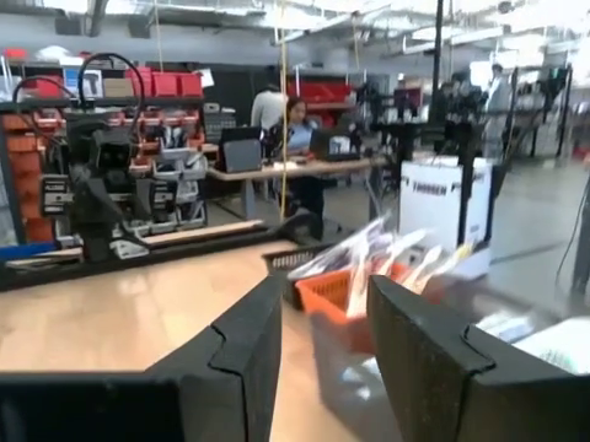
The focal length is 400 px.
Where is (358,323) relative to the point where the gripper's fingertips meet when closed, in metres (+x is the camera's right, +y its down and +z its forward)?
(0.057, 0.087, 0.300)

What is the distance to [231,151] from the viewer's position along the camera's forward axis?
2.371 meters

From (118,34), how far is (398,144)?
3508 mm

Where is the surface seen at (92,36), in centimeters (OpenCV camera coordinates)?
(-223.7, -204.4, 429.5)

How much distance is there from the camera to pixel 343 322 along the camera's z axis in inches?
16.22

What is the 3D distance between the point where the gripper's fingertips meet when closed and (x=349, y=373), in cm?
23.0

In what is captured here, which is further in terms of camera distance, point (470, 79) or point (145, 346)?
point (470, 79)

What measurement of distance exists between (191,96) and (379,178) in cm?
161.1

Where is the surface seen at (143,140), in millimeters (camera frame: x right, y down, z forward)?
(-862, -456, 2221)

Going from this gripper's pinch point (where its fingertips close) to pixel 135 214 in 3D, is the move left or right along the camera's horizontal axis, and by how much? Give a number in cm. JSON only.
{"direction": "left", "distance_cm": 22.1}

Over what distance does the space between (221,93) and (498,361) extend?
5148mm

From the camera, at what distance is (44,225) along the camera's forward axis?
2424 mm

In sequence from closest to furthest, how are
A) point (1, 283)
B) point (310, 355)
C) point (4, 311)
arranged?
point (310, 355)
point (4, 311)
point (1, 283)

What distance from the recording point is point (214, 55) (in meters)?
4.796

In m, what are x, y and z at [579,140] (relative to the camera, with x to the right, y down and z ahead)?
(3.388, -0.958, 4.776)

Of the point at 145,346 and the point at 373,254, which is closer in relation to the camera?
the point at 145,346

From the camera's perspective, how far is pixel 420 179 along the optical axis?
2642 millimetres

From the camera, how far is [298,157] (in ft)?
9.503

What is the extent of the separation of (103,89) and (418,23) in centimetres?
441.1

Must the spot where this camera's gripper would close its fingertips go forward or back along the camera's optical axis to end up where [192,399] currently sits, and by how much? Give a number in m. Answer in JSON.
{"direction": "back", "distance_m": 0.074}

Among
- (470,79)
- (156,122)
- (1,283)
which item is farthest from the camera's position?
(156,122)

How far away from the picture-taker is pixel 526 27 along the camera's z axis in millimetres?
4654

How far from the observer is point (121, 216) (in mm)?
482

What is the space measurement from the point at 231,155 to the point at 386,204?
139.1 cm

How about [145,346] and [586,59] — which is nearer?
[145,346]

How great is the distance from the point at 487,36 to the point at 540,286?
11.244 feet

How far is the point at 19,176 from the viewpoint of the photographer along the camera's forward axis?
7.676ft
